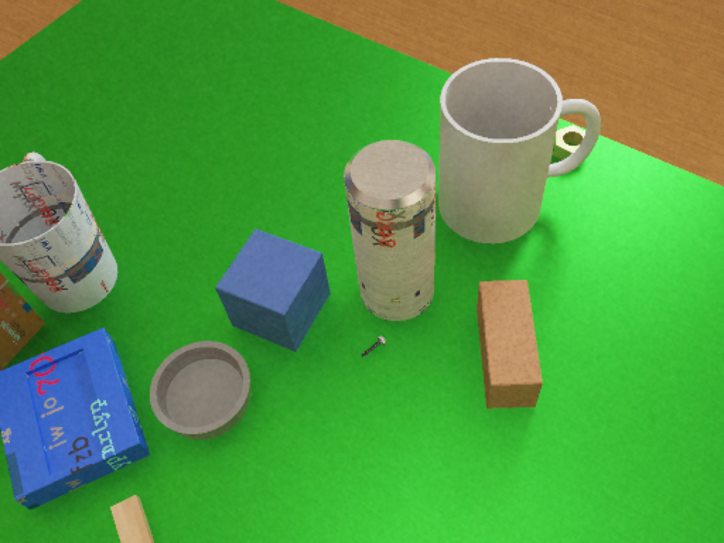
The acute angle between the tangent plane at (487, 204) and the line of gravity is 0°.
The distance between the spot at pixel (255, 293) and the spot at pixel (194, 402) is 8.6cm.
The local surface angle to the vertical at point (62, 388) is 90°.
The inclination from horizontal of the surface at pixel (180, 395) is 0°.
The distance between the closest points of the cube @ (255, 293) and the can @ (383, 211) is 2.2cm.
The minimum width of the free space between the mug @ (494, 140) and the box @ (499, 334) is 5.6cm.
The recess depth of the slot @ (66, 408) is 0.4cm.
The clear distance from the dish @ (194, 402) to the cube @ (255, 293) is 2.1cm.
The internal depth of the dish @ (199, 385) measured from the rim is 1.4cm.
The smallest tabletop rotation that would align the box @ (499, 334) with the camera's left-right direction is 90°.
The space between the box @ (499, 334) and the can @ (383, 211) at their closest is 3.1cm.
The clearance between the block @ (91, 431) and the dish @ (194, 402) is 1.3cm.
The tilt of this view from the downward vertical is 34°.
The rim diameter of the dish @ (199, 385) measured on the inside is 5.7cm.
